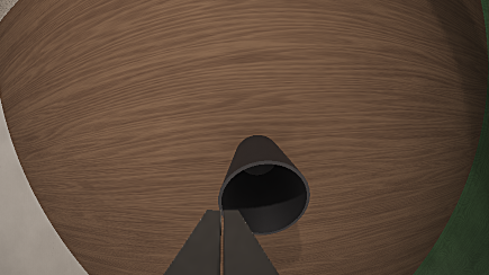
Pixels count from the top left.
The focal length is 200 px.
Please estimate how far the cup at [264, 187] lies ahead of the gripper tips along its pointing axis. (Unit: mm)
146 millimeters

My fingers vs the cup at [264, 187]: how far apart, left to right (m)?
0.053 meters to the right

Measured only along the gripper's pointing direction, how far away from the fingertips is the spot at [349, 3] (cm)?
13.4 centimeters

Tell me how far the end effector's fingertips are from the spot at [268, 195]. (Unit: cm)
15.2 centimeters

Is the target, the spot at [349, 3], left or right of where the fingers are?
Right

